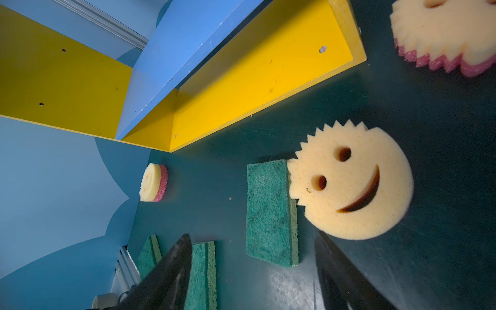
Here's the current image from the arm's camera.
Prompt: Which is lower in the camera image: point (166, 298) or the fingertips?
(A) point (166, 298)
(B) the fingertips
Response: (A) point (166, 298)

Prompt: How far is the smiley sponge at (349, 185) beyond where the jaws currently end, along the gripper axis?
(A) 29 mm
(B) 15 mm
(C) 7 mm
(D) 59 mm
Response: (D) 59 mm

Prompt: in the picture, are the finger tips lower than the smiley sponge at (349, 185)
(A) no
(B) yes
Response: (B) yes

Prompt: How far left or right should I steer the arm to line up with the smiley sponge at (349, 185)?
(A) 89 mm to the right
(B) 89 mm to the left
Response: (A) 89 mm to the right

